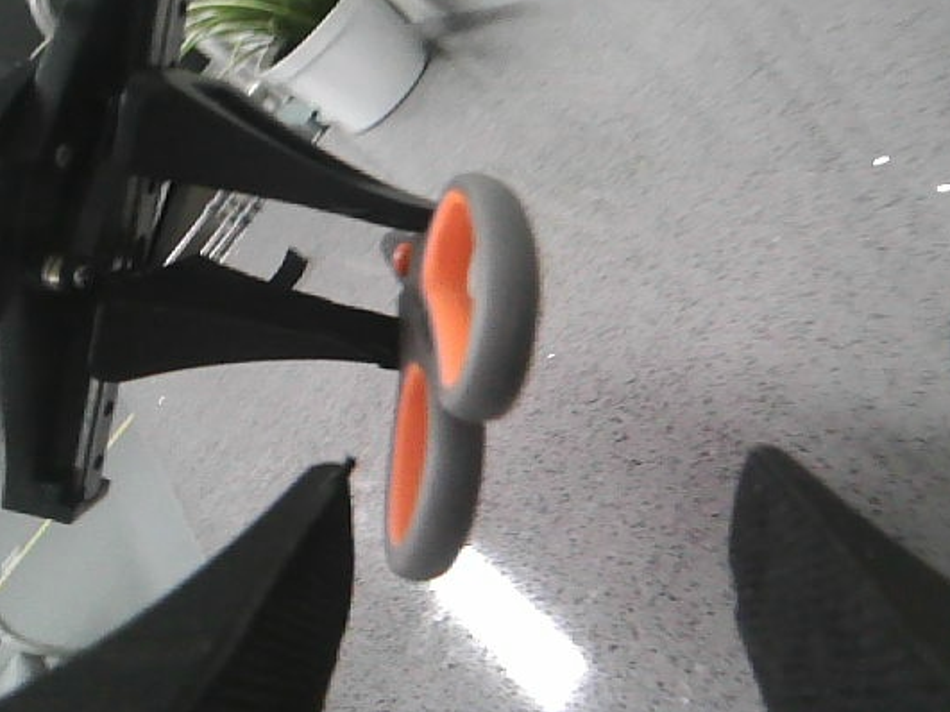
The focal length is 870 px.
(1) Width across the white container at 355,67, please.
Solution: 14.8 centimetres.
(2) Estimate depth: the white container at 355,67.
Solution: 101.6 centimetres.
